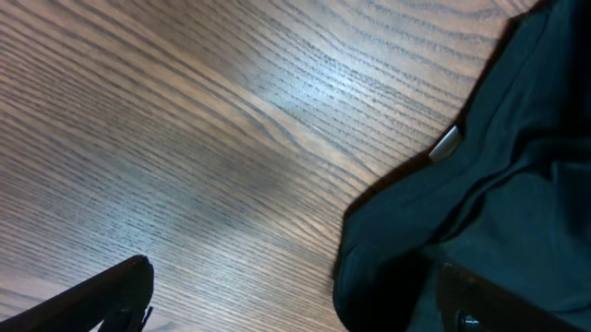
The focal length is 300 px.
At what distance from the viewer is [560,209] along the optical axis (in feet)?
0.749

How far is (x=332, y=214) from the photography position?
203mm

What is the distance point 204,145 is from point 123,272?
4.03 inches

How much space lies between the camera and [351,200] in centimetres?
20.2

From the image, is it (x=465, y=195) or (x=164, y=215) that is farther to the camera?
(x=465, y=195)

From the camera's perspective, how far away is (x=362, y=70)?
17.8 cm

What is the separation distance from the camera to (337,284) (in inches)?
8.68

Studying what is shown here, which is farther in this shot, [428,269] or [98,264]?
[428,269]

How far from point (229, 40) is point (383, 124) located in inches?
4.12

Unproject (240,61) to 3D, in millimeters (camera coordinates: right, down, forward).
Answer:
(-31, -58, 164)

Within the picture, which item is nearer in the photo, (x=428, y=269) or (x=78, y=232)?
(x=78, y=232)

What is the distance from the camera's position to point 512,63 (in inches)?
7.55

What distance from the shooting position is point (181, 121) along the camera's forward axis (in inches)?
6.59

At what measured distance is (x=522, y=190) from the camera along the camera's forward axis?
21.9cm

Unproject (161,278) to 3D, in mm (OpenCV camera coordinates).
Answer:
(-88, 72, 193)

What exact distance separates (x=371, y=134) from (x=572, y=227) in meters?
0.189

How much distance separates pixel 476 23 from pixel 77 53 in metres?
0.225
